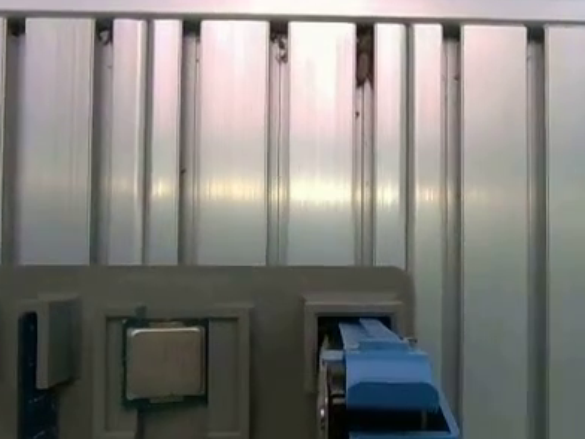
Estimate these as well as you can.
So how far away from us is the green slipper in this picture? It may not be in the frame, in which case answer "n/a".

n/a

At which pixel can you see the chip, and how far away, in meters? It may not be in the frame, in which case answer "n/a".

x=164, y=365, 0.251 m

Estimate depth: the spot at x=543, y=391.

0.259 m.

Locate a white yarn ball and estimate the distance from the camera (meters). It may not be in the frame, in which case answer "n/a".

n/a

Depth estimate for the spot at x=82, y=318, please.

0.261 m.

